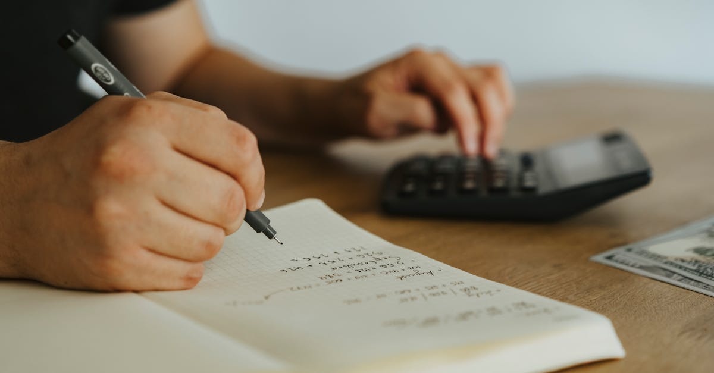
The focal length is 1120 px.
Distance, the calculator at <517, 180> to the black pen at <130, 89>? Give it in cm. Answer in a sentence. From the calculator at <517, 180> to the black pen at <130, 89> it is 20.8 cm.
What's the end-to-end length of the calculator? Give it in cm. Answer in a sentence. From one end to the other, the calculator is roughly 13.5 cm.
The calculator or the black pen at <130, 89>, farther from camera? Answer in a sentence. Between the calculator and the black pen at <130, 89>, the more distant from the lens is the calculator.
